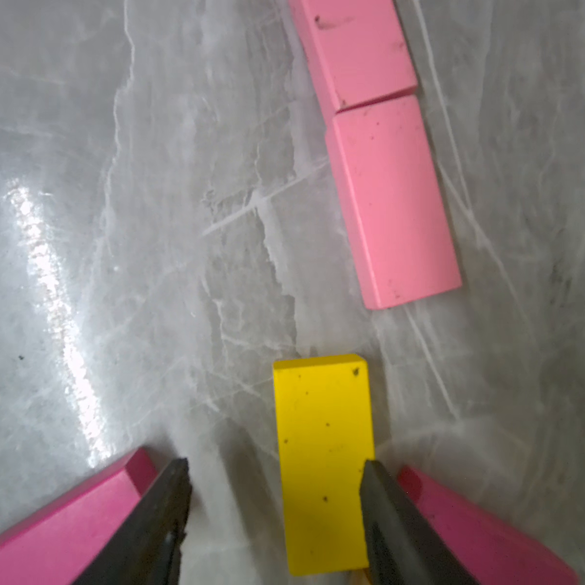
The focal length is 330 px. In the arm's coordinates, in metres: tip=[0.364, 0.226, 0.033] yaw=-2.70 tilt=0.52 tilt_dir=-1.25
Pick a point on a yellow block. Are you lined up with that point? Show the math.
Yellow block: pixel (322, 431)
Where the gripper would land: (275, 467)
Gap right in the picture ≈ 0.014 m
Gap up in the picture ≈ 0.011 m
Picture right, in the arm's axes = (cos(yaw), sin(yaw)) = (cos(-2.70), sin(-2.70)) = (-0.904, -0.427)
Picture up, in the arm's axes = (-sin(yaw), cos(yaw)) = (0.427, -0.904)
Move = gap right × picture right + gap up × picture up = 0.014 × (-0.904, -0.427) + 0.011 × (0.427, -0.904) = (-0.008, -0.016) m
New position = tip + move = (0.364, 0.226) + (-0.008, -0.016) = (0.356, 0.210) m
Length of the move = √((-0.008)² + (-0.016)²) = 0.018 m
Lined up (within 0.02 m)? 0.018 < 0.02, so yes
